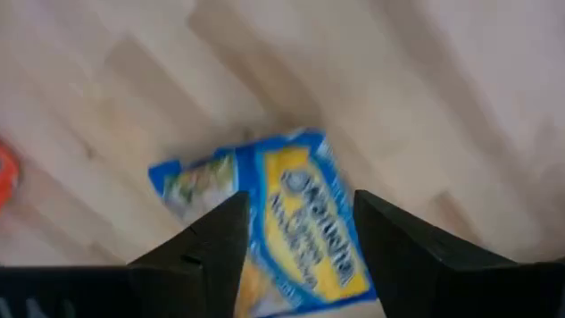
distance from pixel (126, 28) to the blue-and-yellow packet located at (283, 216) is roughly 0.14 metres
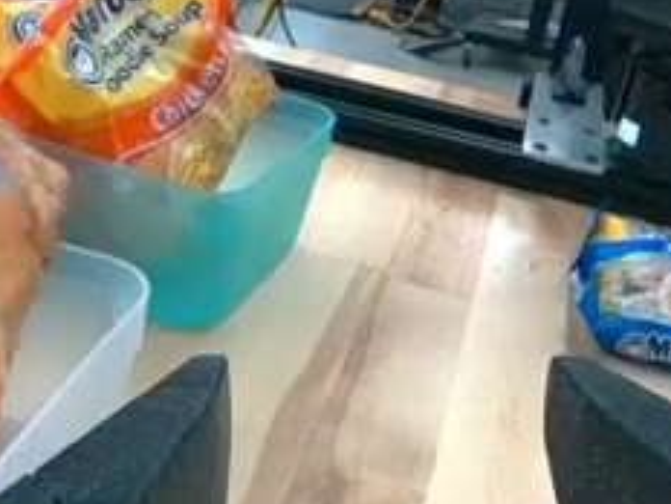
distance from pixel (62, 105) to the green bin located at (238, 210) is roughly 0.08 metres
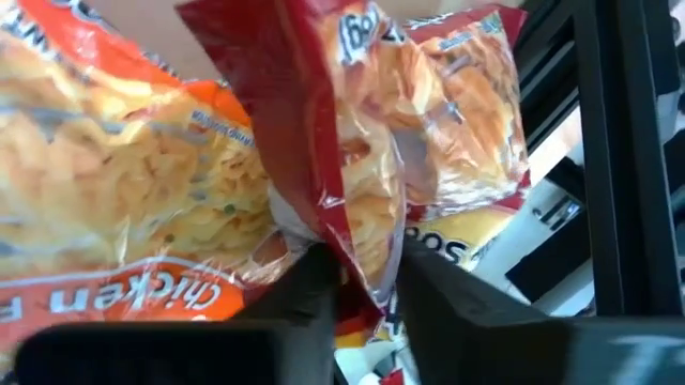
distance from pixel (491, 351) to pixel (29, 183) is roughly 0.08 metres
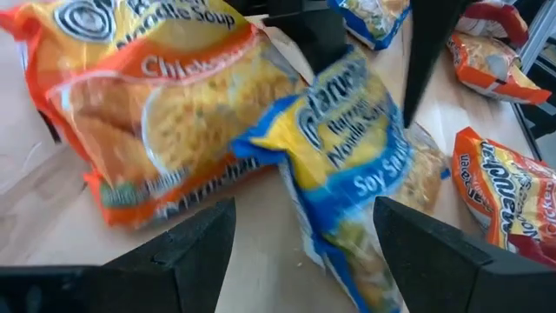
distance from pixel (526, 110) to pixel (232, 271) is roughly 0.62 metres
